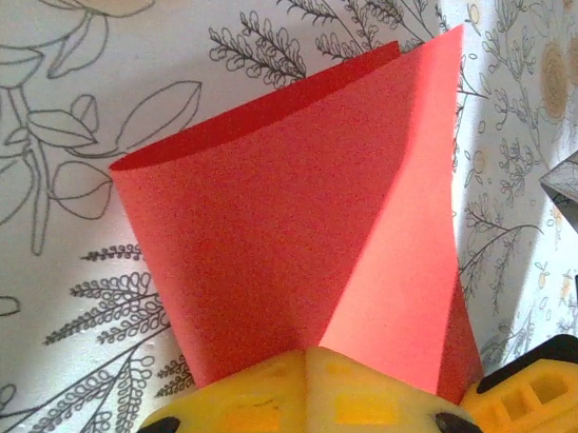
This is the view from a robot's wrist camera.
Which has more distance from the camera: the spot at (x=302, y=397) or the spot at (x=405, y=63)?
The spot at (x=405, y=63)
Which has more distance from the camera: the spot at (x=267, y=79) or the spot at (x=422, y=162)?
The spot at (x=422, y=162)
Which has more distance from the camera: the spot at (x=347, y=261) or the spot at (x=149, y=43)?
The spot at (x=347, y=261)
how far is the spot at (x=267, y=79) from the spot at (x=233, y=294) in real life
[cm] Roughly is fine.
5 cm
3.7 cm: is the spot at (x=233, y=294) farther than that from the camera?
Yes
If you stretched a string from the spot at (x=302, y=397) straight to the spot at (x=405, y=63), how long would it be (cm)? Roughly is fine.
9 cm
